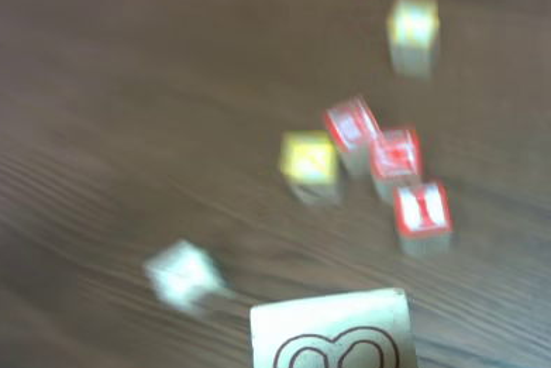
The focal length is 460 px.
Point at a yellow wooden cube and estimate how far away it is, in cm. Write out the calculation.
Position in the image: (402, 35)
Endpoints: (389, 36), (438, 36)
Span in the image = 438 - 389 = 49 px
Real span: about 3.8 cm
Depth = focal length * real span / span in the image = 460 * 3.8 / 49 = 35.7 cm
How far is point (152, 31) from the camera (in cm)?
43.8
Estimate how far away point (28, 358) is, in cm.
32.3
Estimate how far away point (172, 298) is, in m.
0.32
